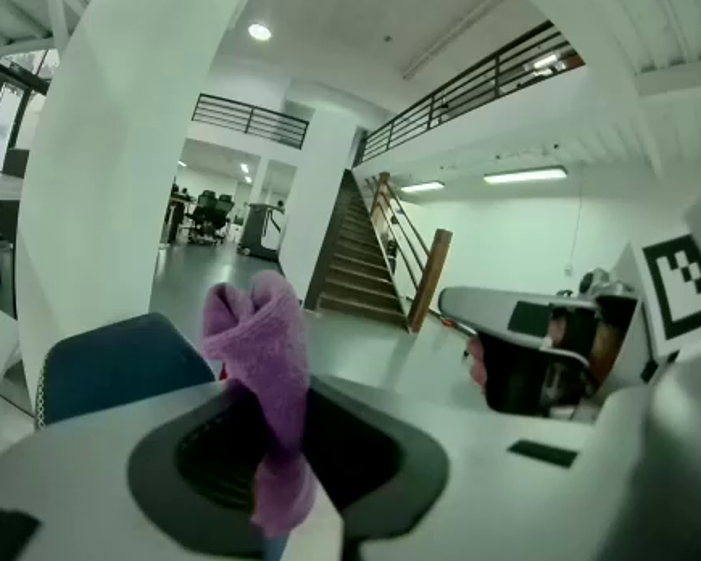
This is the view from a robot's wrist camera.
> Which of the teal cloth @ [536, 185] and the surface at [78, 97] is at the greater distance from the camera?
can't see any teal cloth
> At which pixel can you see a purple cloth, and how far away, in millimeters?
[263, 349], 88 mm
